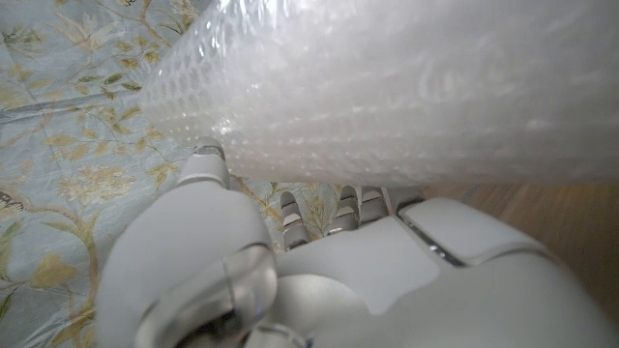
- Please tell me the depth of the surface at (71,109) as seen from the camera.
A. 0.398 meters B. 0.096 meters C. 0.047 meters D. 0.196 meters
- A. 0.398 meters
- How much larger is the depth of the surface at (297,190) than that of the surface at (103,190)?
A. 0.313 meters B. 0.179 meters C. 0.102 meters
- B. 0.179 meters
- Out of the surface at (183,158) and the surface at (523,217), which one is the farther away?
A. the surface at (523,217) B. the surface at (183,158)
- B. the surface at (183,158)
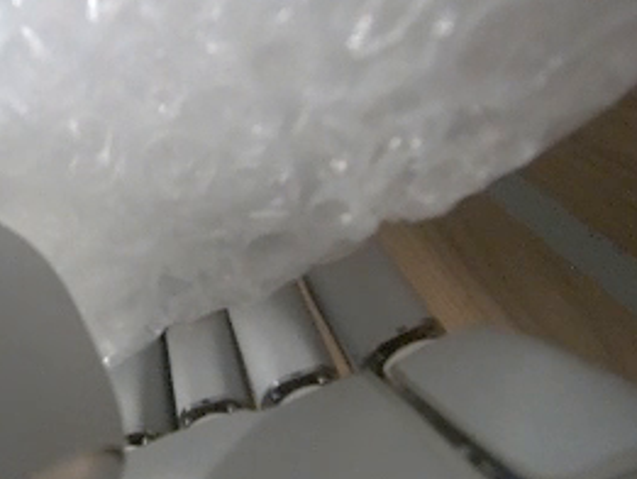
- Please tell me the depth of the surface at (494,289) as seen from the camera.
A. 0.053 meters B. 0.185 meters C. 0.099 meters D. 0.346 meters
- D. 0.346 meters
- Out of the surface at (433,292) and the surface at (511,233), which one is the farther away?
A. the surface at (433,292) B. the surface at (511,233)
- A. the surface at (433,292)
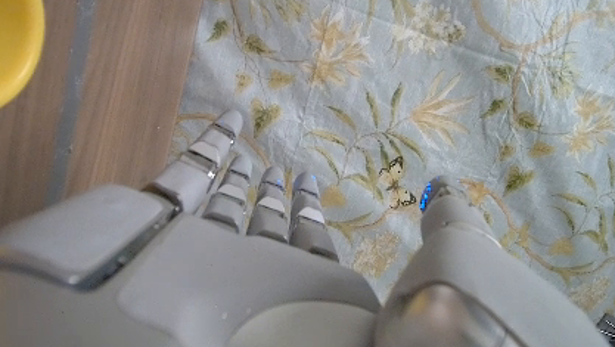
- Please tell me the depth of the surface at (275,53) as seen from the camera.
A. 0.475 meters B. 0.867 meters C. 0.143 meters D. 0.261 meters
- A. 0.475 meters
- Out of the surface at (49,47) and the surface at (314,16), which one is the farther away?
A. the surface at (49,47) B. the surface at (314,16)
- B. the surface at (314,16)
